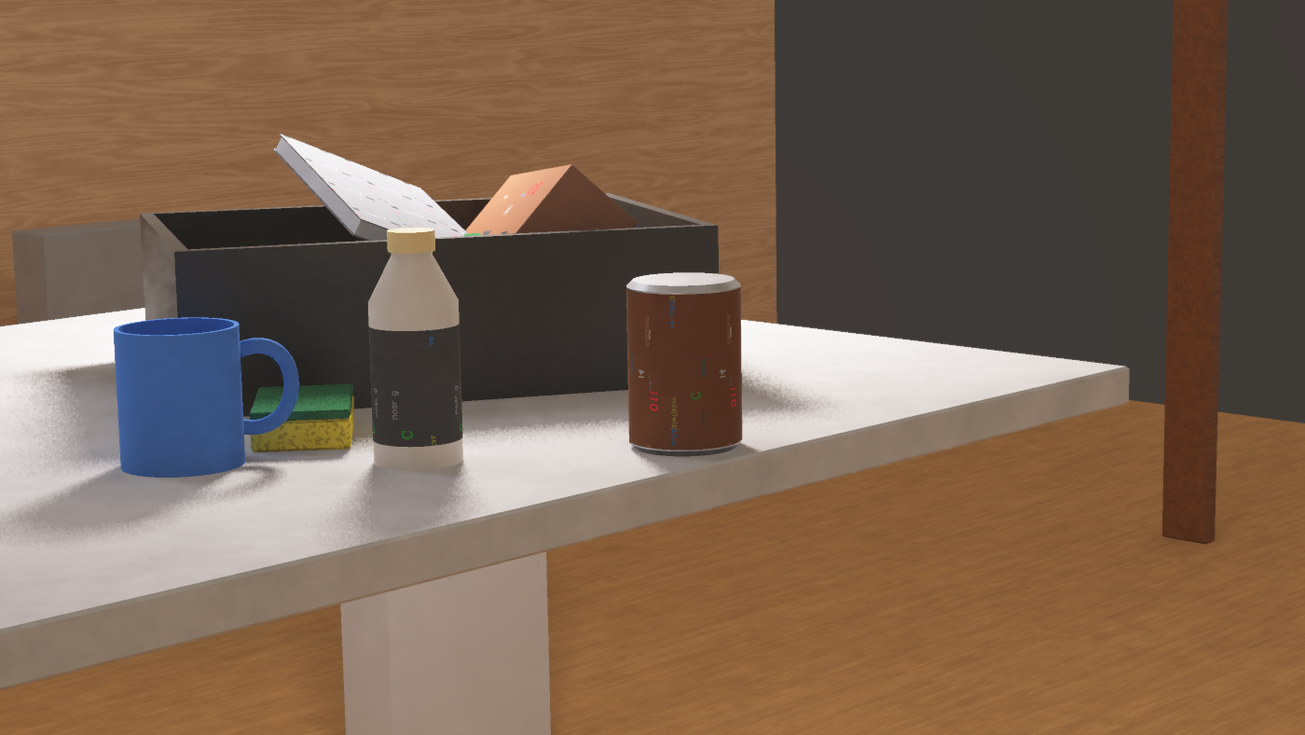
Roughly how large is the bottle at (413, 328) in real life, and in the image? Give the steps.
True size ≈ 15.1 cm
Edges: (410, 227), (419, 469)
Size in pixels = sqrt((419 - 410)^2 + (469 - 227)^2) = 242 px
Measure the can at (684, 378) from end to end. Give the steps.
True size ≈ 11.7 cm
Edges: (683, 272), (685, 455)
Size in pixels = sqrt((685 - 683)^2 + (455 - 272)^2) = 183 px
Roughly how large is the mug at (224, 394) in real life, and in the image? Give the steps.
True size ≈ 11.4 cm
Edges: (118, 400), (297, 390)
Size in pixels = sqrt((297 - 118)^2 + (400 - 390)^2) = 179 px
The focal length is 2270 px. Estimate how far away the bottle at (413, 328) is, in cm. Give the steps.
Depth = focal length * true size / size in pixels = 2270 * 15.1 / 242 = 141.6 cm
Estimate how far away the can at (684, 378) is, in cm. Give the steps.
Depth = focal length * true size / size in pixels = 2270 * 11.7 / 183 = 145.1 cm
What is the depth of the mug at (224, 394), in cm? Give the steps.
Depth = focal length * true size / size in pixels = 2270 * 11.4 / 179 = 144.6 cm
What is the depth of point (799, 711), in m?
3.794
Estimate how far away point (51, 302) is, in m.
4.091
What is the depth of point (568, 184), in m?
1.708
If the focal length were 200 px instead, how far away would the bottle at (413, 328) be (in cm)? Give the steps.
Depth = focal length * true size / size in pixels = 200 * 15.1 / 242 = 12.5 cm
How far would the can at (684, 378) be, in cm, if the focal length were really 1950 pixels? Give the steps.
Depth = focal length * true size / size in pixels = 1950 * 11.7 / 183 = 124.7 cm
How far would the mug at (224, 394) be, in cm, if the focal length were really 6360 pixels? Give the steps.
Depth = focal length * true size / size in pixels = 6360 * 11.4 / 179 = 405.1 cm
